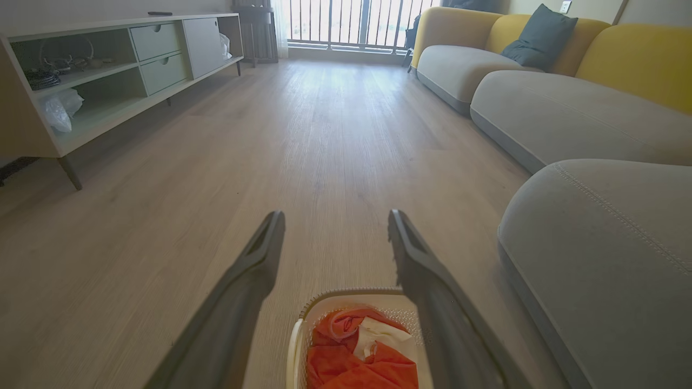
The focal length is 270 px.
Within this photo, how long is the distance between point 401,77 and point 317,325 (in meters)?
2.74

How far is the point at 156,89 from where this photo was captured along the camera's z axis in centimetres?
125.9

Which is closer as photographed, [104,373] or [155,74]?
[104,373]

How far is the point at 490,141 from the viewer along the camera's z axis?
1.51m

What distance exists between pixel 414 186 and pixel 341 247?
0.45m

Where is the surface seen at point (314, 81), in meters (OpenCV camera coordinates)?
(-0.269, -0.951, 2.400)

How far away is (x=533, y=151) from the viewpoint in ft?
3.65

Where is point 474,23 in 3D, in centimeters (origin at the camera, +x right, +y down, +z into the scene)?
(116.7, -147.0, 233.7)

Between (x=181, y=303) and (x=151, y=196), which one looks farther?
(x=151, y=196)

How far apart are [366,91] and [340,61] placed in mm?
1313

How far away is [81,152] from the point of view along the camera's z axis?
1131mm

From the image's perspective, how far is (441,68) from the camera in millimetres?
2045

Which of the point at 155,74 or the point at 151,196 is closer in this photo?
the point at 151,196

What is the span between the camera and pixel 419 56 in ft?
8.58

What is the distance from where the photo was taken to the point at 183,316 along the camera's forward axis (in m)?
0.57

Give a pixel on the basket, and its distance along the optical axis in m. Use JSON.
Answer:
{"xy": [302, 324], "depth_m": 0.423}

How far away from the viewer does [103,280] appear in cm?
64.2

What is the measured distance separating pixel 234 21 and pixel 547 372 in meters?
2.70
